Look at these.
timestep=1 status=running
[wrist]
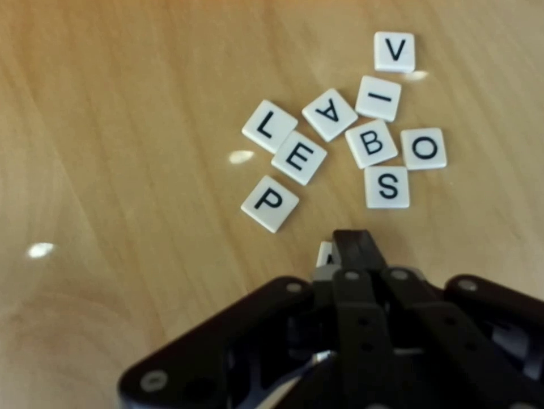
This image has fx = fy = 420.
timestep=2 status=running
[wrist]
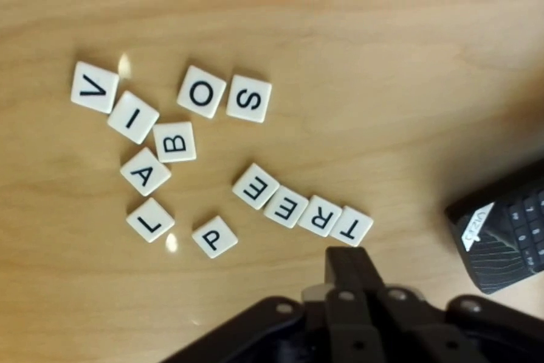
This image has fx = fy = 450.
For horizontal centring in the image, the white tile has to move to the right.
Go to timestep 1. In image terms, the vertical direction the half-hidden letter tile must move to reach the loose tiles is up.
